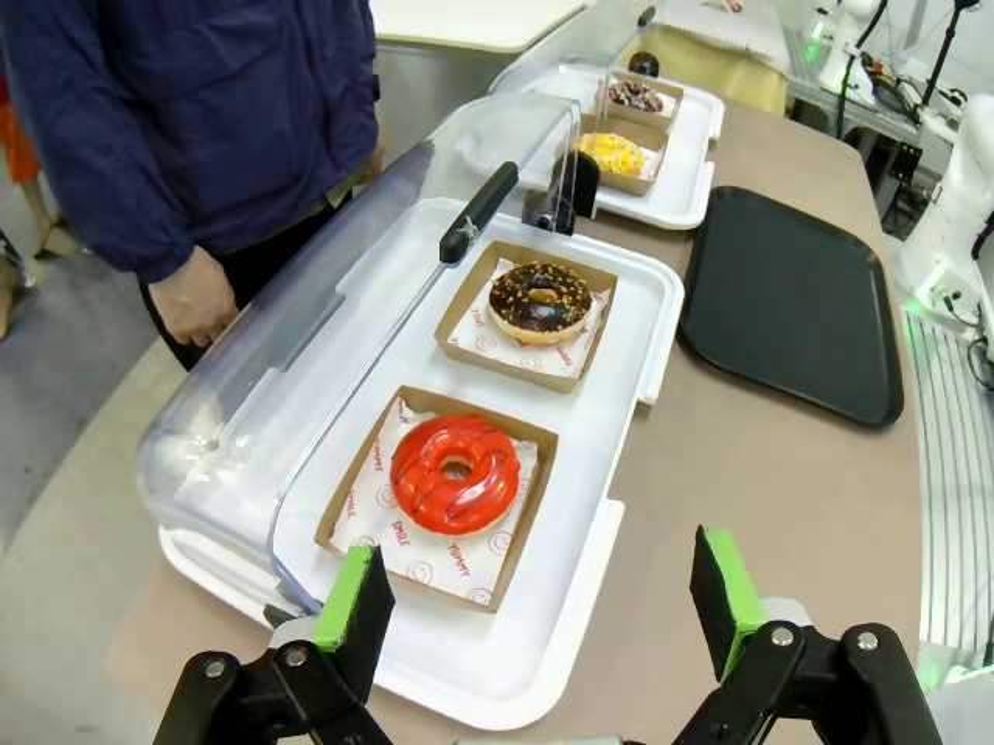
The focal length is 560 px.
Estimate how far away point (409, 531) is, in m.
0.39
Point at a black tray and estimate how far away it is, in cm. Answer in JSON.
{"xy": [785, 309], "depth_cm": 56.4}
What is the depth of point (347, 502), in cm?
38.7
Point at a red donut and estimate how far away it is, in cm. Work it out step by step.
Pixel: (451, 505)
Edge pixels: (411, 518), (499, 430)
Apparent span = √((499 − 411)² + (518 − 430)²) = 124 px
Real span ≈ 8.9 cm
Depth = focal length × real span ÷ apparent span = 560 × 8.9 ÷ 124 = 40.2 cm
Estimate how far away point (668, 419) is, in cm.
46.9
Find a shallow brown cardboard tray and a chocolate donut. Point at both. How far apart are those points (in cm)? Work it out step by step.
Shallow brown cardboard tray: pixel (598, 280), depth ≈ 53.8 cm
Chocolate donut: pixel (539, 301), depth ≈ 50.3 cm
Gap in the image plane ≈ 6.6 cm
Depth gap = 53.8 − 50.3 = 3.5 cm
Total distance = √(gap in the image plane² + depth gap²) = √(6.6² + 3.5²) = 7.5 cm
